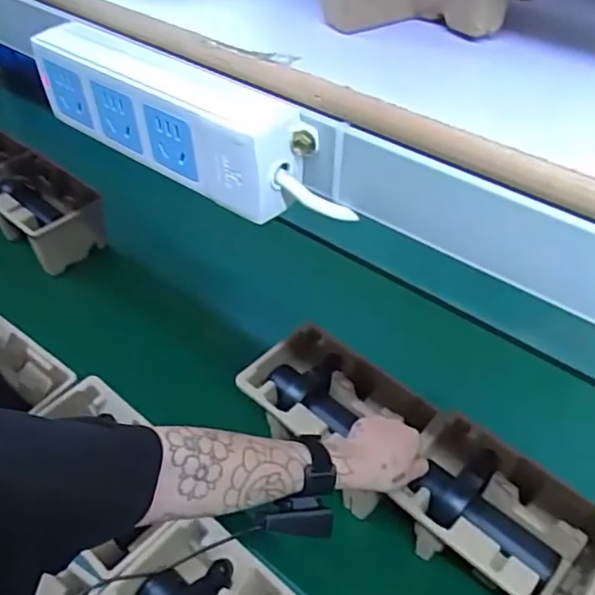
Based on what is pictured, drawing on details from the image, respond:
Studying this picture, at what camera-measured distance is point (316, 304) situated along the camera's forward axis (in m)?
1.30

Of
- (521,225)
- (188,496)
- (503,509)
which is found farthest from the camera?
(503,509)

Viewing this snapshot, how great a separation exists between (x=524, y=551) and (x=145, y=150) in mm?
568

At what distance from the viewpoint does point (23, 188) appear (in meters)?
1.11

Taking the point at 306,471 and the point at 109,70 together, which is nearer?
the point at 109,70

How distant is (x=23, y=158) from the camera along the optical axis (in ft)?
3.69

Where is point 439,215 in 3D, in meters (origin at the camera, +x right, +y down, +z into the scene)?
(0.060, -0.034, 0.256)

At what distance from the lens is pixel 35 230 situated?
1032mm

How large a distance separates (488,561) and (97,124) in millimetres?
550

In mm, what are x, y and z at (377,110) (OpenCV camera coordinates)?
(32, -75, 246)

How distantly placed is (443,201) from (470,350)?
84.8cm

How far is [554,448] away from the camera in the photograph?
1.03 m

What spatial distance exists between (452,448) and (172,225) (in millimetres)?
908

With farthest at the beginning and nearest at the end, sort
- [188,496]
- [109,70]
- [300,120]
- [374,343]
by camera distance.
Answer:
[374,343] > [188,496] > [109,70] > [300,120]

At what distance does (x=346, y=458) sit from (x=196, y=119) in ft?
1.33

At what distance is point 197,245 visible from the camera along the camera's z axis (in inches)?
55.11

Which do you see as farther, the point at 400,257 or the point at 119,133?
the point at 400,257

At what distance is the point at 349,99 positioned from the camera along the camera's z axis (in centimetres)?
25.3

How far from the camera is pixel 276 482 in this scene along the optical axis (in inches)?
21.25

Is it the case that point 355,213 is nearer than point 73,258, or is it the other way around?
point 355,213

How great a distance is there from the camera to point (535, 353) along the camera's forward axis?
3.172 ft

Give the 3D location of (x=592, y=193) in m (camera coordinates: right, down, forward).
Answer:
(0.100, -0.035, 0.205)

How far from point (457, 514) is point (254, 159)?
536 mm
